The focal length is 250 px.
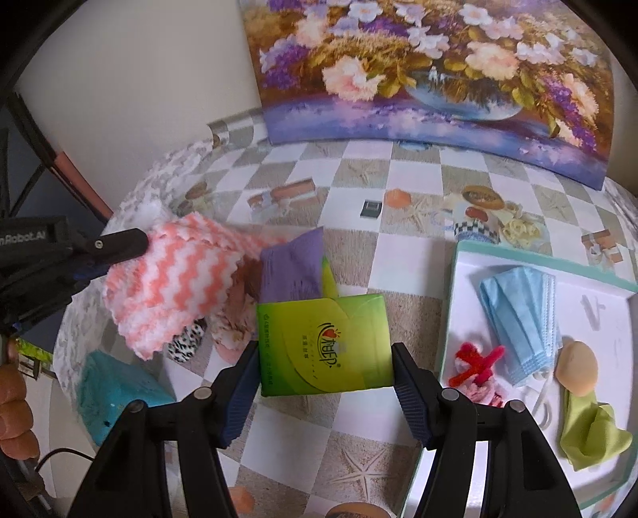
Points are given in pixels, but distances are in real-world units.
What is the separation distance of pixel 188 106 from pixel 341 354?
0.655 m

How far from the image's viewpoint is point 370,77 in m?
0.241

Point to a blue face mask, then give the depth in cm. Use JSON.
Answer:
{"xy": [518, 315], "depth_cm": 13.7}

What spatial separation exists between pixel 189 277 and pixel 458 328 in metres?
0.202

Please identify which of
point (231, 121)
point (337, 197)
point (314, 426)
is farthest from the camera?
point (231, 121)

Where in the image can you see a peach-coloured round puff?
(576, 368)

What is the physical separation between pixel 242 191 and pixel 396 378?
32.0 centimetres

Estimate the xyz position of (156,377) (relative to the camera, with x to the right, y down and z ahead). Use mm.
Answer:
(-192, 112, 216)

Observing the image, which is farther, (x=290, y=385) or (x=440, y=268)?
(x=440, y=268)

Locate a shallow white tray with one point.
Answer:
(590, 295)

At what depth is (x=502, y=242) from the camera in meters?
0.195

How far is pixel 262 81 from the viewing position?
282 mm

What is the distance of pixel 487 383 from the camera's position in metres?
0.128

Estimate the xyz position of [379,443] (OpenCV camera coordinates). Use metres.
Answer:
(0.042, 0.121, 0.149)

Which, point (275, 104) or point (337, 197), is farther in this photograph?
point (275, 104)

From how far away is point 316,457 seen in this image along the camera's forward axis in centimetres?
15.3

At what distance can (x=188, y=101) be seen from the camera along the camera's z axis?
0.408 m

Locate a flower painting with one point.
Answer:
(418, 72)

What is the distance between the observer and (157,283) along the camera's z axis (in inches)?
5.10

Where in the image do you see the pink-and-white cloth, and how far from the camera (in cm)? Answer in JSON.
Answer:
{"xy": [175, 287], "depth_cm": 13.8}

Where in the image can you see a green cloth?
(590, 430)

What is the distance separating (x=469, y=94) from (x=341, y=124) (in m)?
0.193

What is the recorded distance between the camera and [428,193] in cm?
24.3
